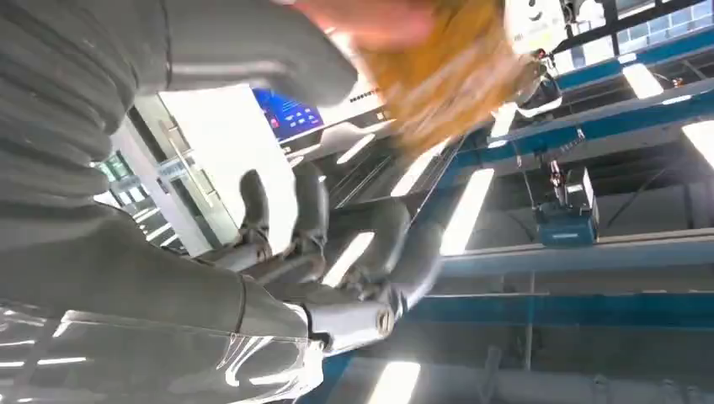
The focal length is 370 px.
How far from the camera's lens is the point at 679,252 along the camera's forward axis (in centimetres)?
176.8

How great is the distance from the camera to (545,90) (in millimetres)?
1729
